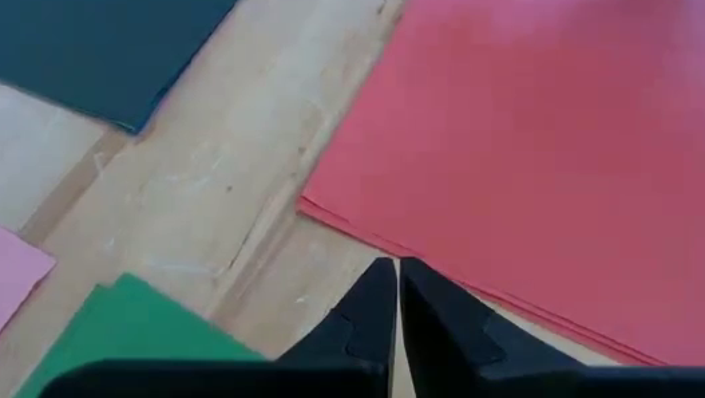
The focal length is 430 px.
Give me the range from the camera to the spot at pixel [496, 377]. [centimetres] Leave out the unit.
5.2
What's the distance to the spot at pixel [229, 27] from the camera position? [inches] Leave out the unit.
10.4
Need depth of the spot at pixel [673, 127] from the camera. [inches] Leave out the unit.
9.2
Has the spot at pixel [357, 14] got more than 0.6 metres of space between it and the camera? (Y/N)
N
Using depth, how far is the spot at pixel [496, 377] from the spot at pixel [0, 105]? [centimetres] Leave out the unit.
29.9
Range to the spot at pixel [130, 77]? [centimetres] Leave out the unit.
24.9
